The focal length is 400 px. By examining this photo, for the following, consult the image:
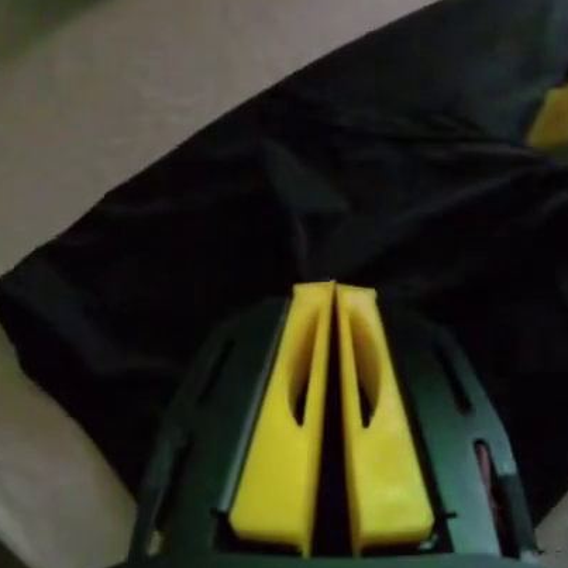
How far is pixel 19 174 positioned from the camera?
0.251 m

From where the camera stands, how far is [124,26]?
28.3 centimetres

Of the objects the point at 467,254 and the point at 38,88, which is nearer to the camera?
the point at 467,254

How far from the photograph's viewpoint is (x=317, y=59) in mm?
264

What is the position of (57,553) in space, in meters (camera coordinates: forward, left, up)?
(0.191, 0.147, -0.163)

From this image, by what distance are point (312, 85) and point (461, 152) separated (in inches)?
4.45

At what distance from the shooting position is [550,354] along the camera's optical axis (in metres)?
0.197

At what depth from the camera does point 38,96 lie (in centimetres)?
26.8

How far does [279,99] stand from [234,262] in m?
0.118

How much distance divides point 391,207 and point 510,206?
77 mm

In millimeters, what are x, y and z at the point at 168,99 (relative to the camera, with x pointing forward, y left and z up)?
(260, 84, 130)

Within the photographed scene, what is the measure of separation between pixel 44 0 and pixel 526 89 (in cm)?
45.6

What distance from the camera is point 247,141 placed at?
24.4cm

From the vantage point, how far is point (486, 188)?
22.3 cm

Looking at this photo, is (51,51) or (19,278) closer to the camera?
(19,278)

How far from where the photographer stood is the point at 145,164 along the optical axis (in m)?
0.247

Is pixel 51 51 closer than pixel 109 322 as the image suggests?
No

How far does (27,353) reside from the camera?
0.700 ft

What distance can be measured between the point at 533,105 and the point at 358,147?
147 mm

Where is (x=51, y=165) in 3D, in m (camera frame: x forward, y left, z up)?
(0.251, 0.166, 0.083)

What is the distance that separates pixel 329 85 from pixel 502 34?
0.172 metres
